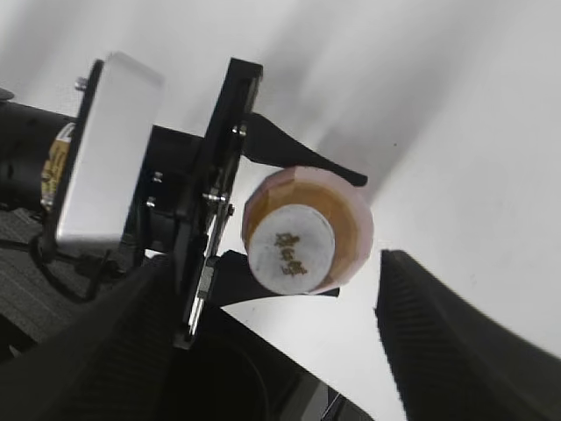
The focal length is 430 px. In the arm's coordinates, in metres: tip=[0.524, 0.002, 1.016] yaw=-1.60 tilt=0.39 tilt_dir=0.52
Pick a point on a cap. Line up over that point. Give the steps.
Cap: at (291, 246)
Where the gripper would land: (290, 266)
Offset right in the picture: about 0.000 m
Offset up in the picture: about 0.006 m
Picture right, in the arm's axes = (cos(yaw), sin(yaw)) = (cos(-1.60), sin(-1.60)) = (-0.029, -1.000)
Picture up, in the arm's axes = (-sin(yaw), cos(yaw)) = (1.000, -0.029)
Move = offset right * picture right + offset up * picture up = 0.000 * (-0.029, -1.000) + 0.006 * (1.000, -0.029) = (0.006, 0.000) m
Goal = tip + move = (0.524, 0.002) + (0.006, 0.000) = (0.530, 0.002) m
Length of the move = sqrt(0.006^2 + 0.000^2) = 0.006 m
Already lined up (within 0.02 m)? 0.006 < 0.02, so yes
